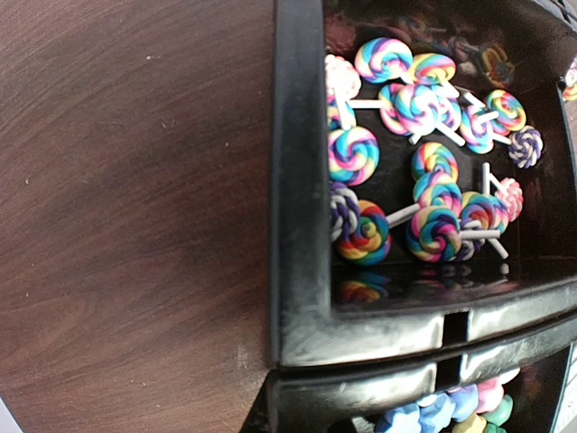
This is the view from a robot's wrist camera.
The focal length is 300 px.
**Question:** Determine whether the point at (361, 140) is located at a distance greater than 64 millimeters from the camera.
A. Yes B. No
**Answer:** A

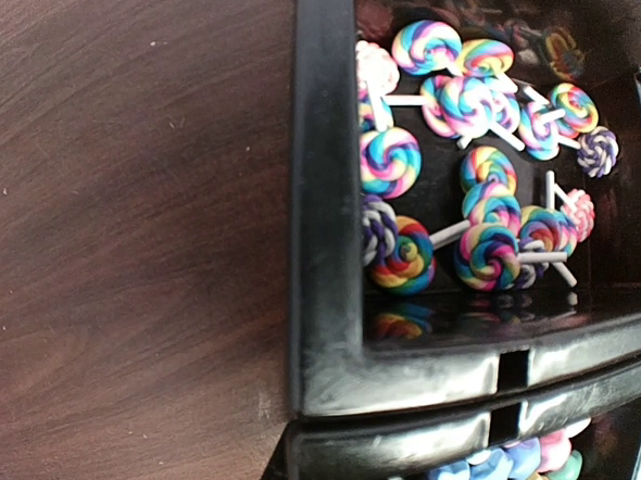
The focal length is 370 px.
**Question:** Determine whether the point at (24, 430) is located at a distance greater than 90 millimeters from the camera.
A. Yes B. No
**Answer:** A

